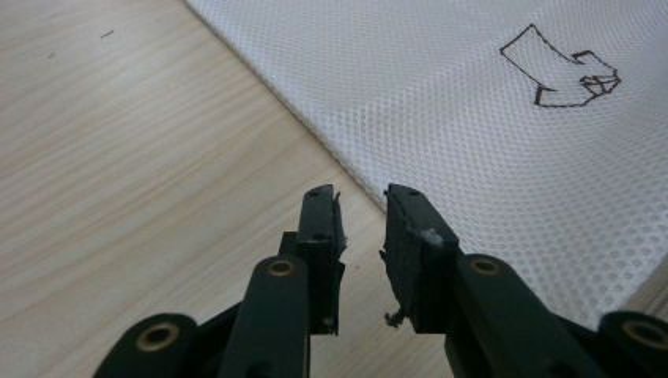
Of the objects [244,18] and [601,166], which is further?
[244,18]

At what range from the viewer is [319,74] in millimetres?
196

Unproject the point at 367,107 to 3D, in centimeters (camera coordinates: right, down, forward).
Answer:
(1.8, -4.4, 18.6)

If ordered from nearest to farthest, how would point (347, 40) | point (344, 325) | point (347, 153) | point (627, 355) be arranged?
point (627, 355)
point (344, 325)
point (347, 153)
point (347, 40)

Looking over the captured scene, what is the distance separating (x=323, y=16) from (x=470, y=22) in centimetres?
9.5

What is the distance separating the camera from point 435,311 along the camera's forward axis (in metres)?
0.075

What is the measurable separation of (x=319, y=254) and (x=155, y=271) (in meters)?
0.100

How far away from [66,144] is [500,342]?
0.683 ft

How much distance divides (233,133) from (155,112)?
47 mm

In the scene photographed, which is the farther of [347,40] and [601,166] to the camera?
[347,40]

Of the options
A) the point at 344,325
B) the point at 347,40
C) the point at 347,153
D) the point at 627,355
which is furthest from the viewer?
the point at 347,40

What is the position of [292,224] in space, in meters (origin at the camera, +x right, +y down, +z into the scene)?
(-0.019, 0.016, 0.155)

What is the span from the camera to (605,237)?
15.2cm

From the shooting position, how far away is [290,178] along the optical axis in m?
0.166

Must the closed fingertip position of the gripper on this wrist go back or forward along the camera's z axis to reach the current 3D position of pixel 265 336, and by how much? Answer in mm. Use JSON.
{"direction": "back", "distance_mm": 59}

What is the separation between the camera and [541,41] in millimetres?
218

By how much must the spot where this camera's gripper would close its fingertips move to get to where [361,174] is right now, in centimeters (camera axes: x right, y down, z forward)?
(0.4, -1.5, 5.3)

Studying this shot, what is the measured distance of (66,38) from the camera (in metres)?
0.209

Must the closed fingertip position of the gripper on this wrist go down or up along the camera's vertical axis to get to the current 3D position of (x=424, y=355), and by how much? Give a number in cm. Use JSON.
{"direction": "down", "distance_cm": 5.6}

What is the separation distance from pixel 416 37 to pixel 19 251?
9.17 inches

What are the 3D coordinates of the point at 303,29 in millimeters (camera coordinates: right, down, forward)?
(-19, -101, 214)

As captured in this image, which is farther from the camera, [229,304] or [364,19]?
[364,19]

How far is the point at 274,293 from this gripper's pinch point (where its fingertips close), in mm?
55

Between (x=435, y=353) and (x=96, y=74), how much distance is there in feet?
0.749

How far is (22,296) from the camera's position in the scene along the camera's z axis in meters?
0.139

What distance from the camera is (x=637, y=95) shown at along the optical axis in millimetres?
193

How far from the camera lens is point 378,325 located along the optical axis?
0.135 m
